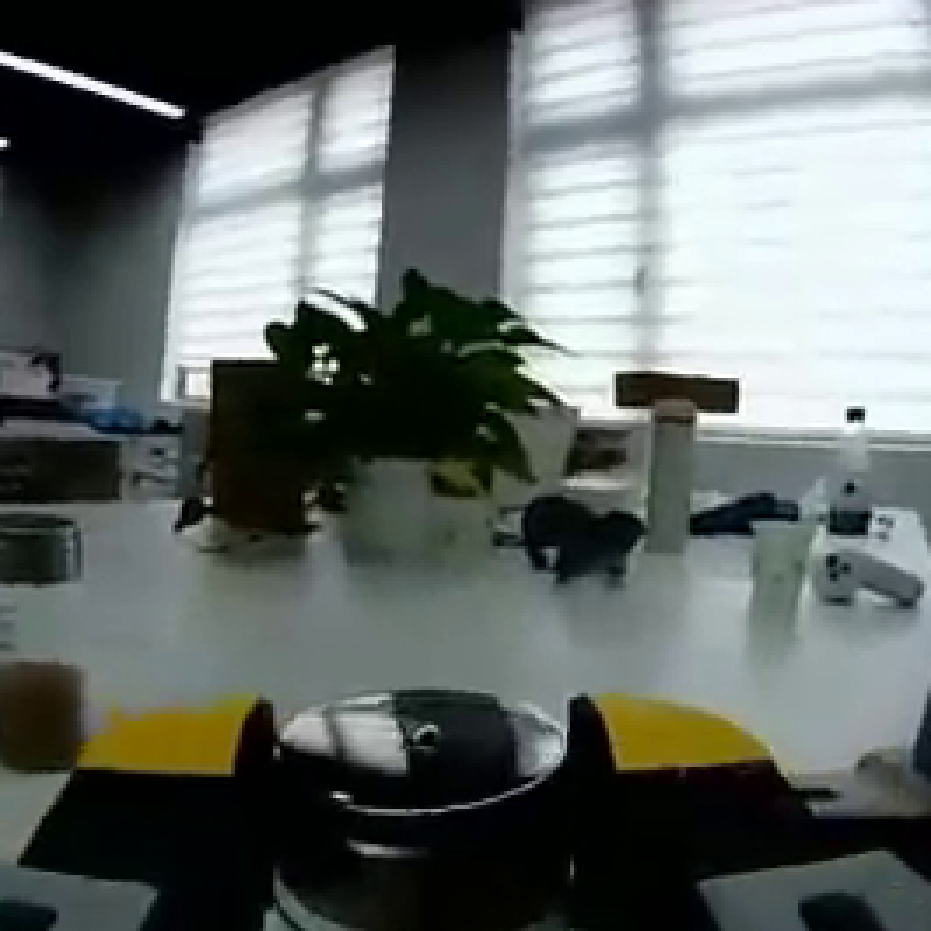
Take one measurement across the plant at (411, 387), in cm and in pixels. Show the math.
Physical span ≈ 24.1 cm
Endpoints: (408, 457), (416, 275)
Span in pixels = √((416 − 408)² + (457 − 275)²) = 182 px
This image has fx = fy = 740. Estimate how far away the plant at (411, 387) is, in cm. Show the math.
Depth = focal length × physical span ÷ span in pixels = 740 × 24.1 ÷ 182 = 98.0 cm
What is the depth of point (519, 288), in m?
2.725
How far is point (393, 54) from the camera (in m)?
3.216
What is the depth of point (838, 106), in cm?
201.3
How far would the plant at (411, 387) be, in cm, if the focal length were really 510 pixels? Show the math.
Depth = focal length × physical span ÷ span in pixels = 510 × 24.1 ÷ 182 = 67.5 cm
